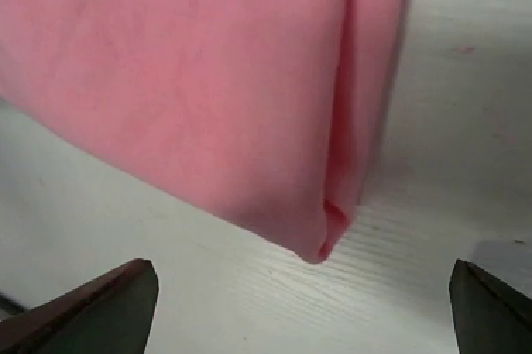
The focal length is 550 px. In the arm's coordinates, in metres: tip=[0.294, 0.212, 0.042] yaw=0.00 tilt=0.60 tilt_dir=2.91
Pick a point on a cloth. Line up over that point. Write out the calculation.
Cloth: at (192, 17)
Where the gripper would land: (340, 231)
Gap right in the picture ~ -0.042 m
Gap up in the picture ~ 0.055 m
Picture right, in the arm's axes = (cos(yaw), sin(yaw)) = (cos(0.00), sin(0.00)) = (1.000, 0.000)
Picture up, in the arm's axes = (-sin(yaw), cos(yaw)) = (0.000, 1.000)
Move = gap right * picture right + gap up * picture up = -0.042 * (1.000, 0.000) + 0.055 * (0.000, 1.000) = (-0.042, 0.055) m
Target = tip + move = (0.294, 0.212) + (-0.042, 0.055) = (0.252, 0.267) m
Distance to move = sqrt((-0.042)**2 + 0.055**2) = 0.069 m
Lined up to begin with (within 0.02 m)? 0.069 >= 0.02, so no
